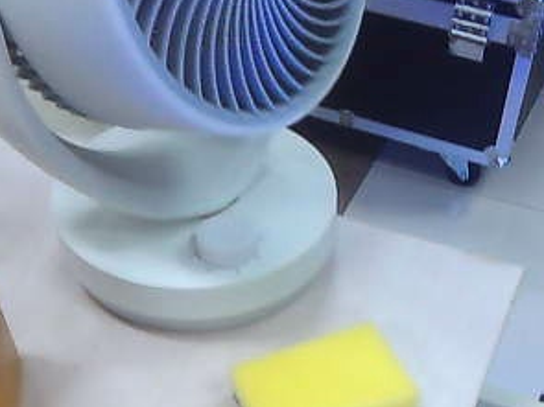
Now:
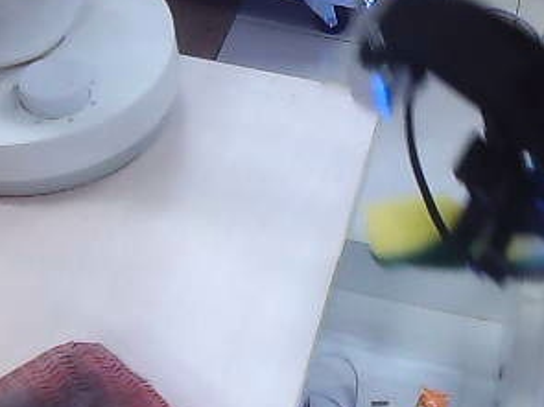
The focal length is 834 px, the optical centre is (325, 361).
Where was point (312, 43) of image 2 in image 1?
[444, 193]
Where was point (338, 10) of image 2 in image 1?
[471, 165]
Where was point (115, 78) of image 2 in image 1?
[280, 236]
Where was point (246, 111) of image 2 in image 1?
[392, 272]
